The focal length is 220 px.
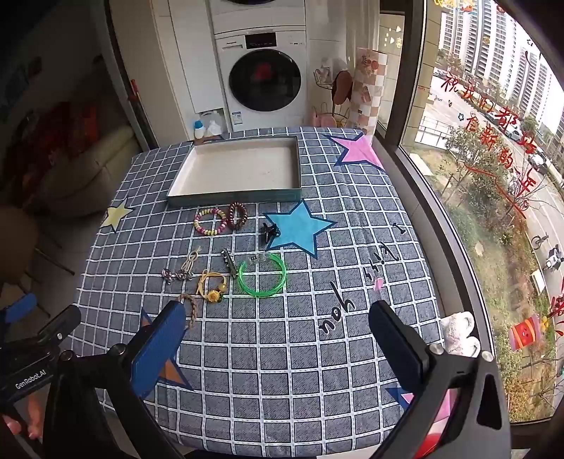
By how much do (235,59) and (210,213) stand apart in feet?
4.264

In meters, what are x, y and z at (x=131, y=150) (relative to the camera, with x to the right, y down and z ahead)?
(-1.014, -0.633, 1.174)

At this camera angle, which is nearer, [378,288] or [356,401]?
[356,401]

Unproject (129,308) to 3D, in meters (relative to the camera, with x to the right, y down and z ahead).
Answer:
(-0.272, 0.126, 0.323)

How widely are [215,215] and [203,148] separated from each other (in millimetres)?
250

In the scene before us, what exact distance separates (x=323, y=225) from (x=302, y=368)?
24.9cm

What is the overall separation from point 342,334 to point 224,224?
0.284m

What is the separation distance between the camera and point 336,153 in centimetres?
51.8

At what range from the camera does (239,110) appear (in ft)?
4.551

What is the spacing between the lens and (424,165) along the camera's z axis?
1023mm

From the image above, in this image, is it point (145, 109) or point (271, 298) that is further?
point (145, 109)

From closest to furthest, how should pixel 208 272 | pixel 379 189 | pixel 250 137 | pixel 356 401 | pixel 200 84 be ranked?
pixel 356 401 → pixel 208 272 → pixel 379 189 → pixel 250 137 → pixel 200 84

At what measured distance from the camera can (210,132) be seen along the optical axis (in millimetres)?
1350

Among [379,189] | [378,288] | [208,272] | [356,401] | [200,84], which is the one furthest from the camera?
[200,84]

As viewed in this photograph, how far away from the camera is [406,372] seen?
6.4 centimetres

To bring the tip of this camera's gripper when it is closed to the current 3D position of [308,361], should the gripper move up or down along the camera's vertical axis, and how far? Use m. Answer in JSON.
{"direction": "down", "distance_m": 0.133}

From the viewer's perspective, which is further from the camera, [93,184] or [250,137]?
[93,184]

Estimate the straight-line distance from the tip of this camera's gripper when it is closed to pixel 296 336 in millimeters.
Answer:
194

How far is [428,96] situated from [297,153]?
3.581 feet

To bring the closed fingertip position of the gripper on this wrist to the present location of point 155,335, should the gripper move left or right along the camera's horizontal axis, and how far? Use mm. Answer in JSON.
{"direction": "left", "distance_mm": 53}

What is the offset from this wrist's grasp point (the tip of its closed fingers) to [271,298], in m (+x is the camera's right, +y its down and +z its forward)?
(-0.009, 0.052, 0.197)

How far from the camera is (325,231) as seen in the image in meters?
0.388

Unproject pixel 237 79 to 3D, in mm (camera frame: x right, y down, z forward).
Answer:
(-262, -1104, 1165)

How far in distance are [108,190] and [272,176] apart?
1167mm

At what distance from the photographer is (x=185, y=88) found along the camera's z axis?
1148 millimetres

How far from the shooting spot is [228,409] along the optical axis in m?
0.236

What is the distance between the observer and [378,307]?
95 millimetres
